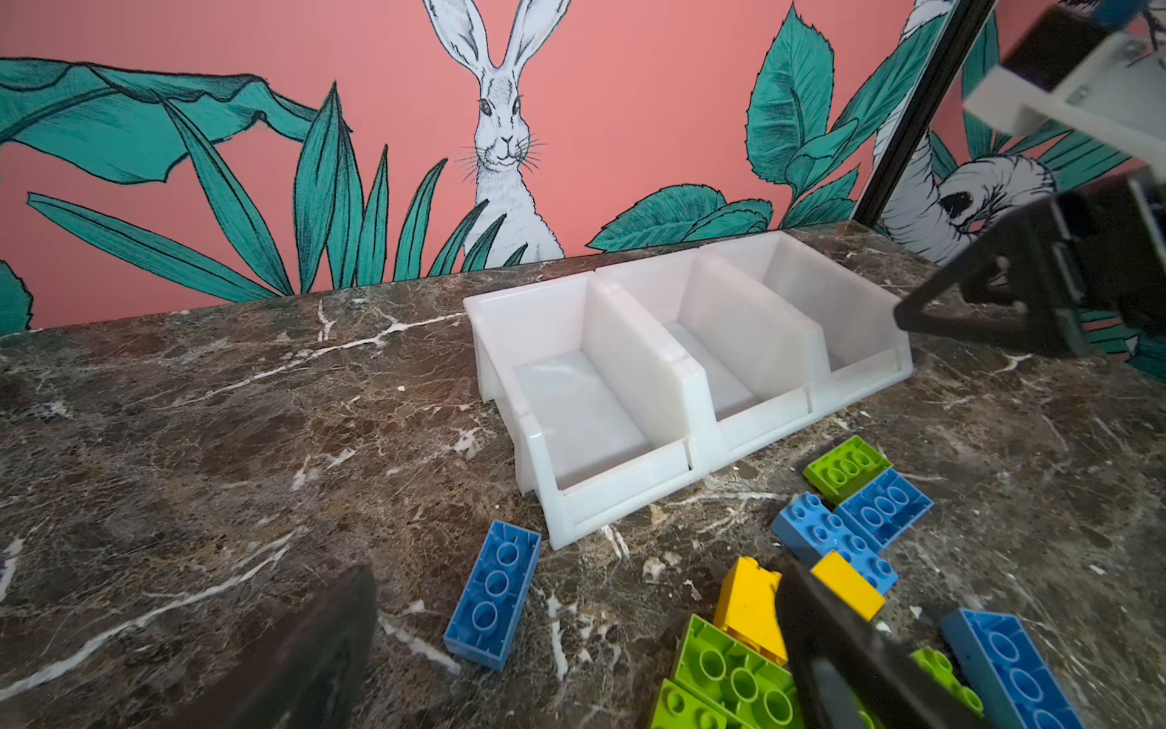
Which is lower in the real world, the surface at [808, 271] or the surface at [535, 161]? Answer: the surface at [808, 271]
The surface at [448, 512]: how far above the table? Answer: 0.0 inches
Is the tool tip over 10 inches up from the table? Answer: no
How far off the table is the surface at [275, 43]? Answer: 8.2 inches
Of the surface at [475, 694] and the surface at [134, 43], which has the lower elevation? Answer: the surface at [475, 694]
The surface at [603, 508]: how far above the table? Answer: 1.3 inches
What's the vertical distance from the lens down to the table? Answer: 10.4 inches
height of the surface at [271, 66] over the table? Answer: 7.6 inches
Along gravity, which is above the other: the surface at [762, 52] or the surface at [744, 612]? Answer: the surface at [762, 52]
